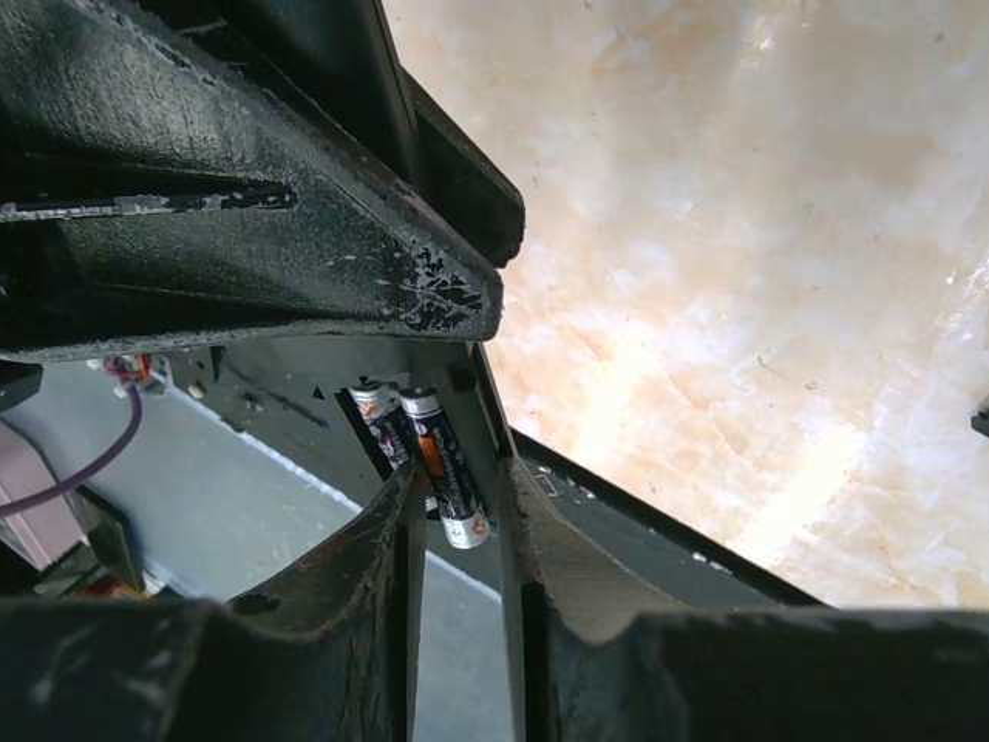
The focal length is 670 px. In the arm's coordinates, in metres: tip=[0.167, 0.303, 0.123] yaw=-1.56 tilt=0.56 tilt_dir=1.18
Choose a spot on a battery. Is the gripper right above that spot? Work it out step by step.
Battery: at (464, 521)
Where the gripper would land: (463, 467)
Gap right in the image ≈ 0.003 m
Gap up in the image ≈ -0.012 m
Image right, in the arm's axes = (cos(yaw), sin(yaw)) = (cos(-1.56), sin(-1.56)) = (0.011, -1.000)
Image up, in the arm's axes = (-sin(yaw), cos(yaw)) = (1.000, 0.011)
Move = gap right × image right + gap up × image up = 0.003 × (0.011, -1.000) + (-0.012) × (1.000, 0.011) = (-0.012, -0.003) m
Goal = tip + move = (0.167, 0.303) + (-0.012, -0.003) = (0.155, 0.300) m
Distance to move = √((-0.012)² + (-0.003)²) = 0.012 m
Lined up (within 0.02 m)? 0.012 < 0.02, so yes
